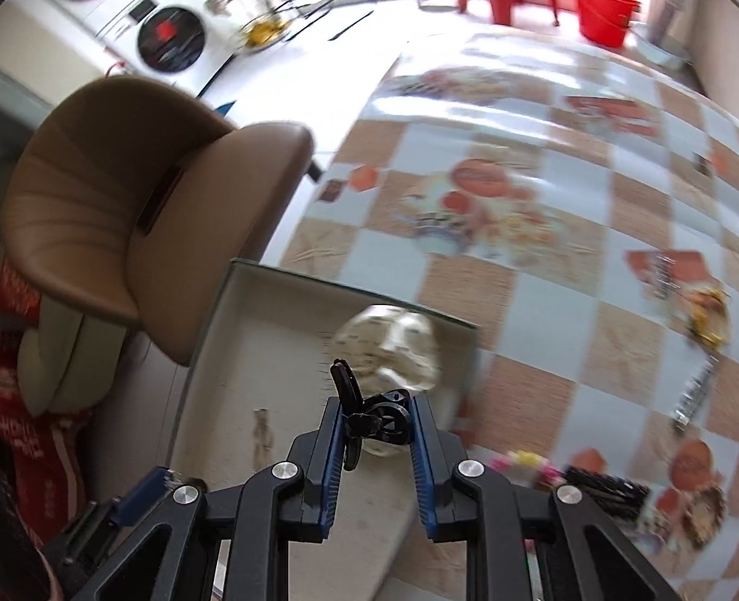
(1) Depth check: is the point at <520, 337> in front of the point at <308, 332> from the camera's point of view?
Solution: Yes
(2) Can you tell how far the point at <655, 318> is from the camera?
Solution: Approx. 181 millimetres
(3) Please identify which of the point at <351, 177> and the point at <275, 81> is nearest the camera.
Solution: The point at <351, 177>
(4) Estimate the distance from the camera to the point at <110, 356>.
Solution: Approx. 1006 millimetres
